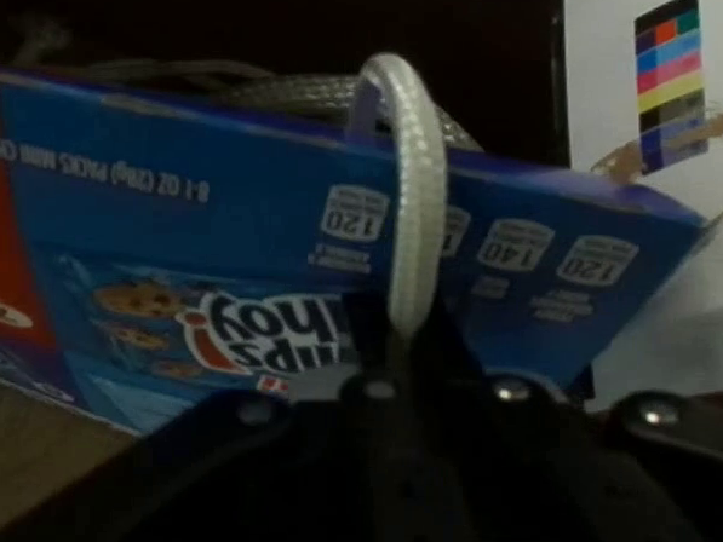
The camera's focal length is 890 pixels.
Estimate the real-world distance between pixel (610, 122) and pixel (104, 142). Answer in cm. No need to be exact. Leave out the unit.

12

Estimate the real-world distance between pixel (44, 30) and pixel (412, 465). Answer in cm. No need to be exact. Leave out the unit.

35

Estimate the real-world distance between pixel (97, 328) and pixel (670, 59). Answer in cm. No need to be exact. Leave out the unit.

14

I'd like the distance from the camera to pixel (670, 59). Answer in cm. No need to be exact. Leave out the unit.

20

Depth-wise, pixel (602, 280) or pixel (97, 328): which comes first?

pixel (602, 280)

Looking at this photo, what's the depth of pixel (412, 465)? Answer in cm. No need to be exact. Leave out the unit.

11

